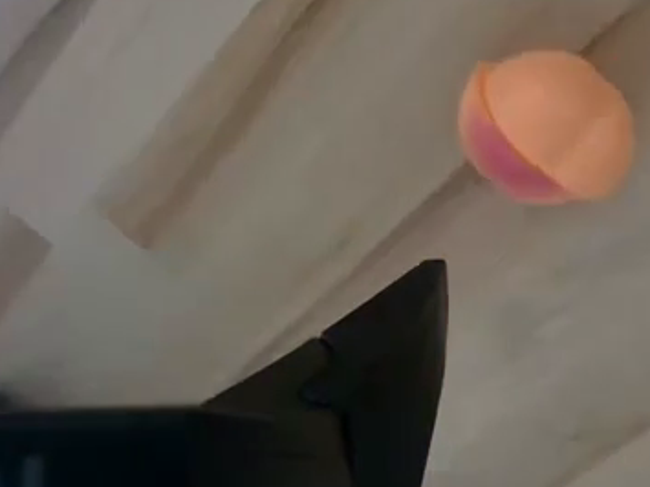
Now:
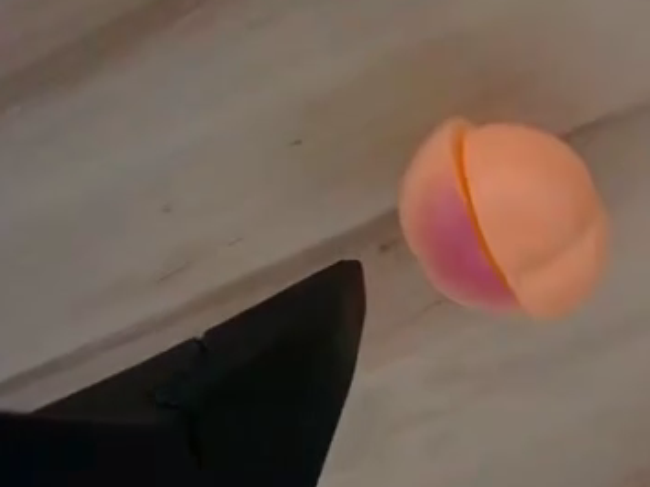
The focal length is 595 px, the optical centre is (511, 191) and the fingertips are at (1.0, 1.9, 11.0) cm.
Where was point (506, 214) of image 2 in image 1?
[525, 123]
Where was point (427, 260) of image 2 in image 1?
[490, 177]
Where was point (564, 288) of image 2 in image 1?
[598, 168]
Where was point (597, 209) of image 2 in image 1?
[611, 97]
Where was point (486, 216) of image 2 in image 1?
[511, 130]
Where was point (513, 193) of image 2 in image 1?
[525, 106]
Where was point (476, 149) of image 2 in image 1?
[494, 82]
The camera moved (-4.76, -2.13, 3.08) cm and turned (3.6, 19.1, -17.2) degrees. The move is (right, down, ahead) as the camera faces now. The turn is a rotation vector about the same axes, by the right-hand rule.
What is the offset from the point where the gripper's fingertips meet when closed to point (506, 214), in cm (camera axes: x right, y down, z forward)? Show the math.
In image 1: (525, 123)
Lens distortion: small
With the camera's turn undone = (525, 123) rotated by (-3.6, -19.1, 17.2) degrees = (339, 135)
Shift in x = 339 - 506 = -167 px
Pixels from centre = 339 - 511 = -172 px
Depth = (focal length * move right - pixels from centre * move ahead) / shift = (595 * (-4.76) - (-172) * 3.08) / (-167) = (-2832.2 - (-529.76)) / (-167) = -2302.44 / (-167) = 13.8 cm
Right of the camera = (x - centre x) * depth / focal length = (506 - 511) * 13.8 / 595 = -0.1 cm
Down from the camera = (y - centre y) * depth / focal length = (214 - 191) * 13.8 / 595 = 0.5 cm
From the fingertips = (right, down, depth) - fingertips = (-0.1, 0.5, 13.8) - (1.0, 1.9, 11.0) = (-1.1, -1.4, 2.8) cm
Between the fingers? no
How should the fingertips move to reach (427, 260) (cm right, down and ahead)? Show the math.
In image 1: (490, 177)
Lens distortion: small
With the camera's turn undone = (490, 177) rotated by (-3.6, -19.1, 17.2) degrees = (284, 177)
Shift in x = 284 - 427 = -143 px
Pixels from centre = 284 - 511 = -227 px
Depth = (focal length * move right - pixels from centre * move ahead) / shift = (595 * (-4.76) - (-227) * 3.08) / (-143) = (-2832.2 - (-699.16)) / (-143) = -2133.04 / (-143) = 14.9 cm
Right of the camera = (x - centre x) * depth / focal length = (427 - 511) * 14.9 / 595 = -2.1 cm
Down from the camera = (y - centre y) * depth / focal length = (260 - 191) * 14.9 / 595 = 1.7 cm
From the fingertips = (right, down, depth) - fingertips = (-2.1, 1.7, 14.9) - (1.0, 1.9, 11.0) = (-3.1, -0.2, 3.9) cm
Between the fingers? no
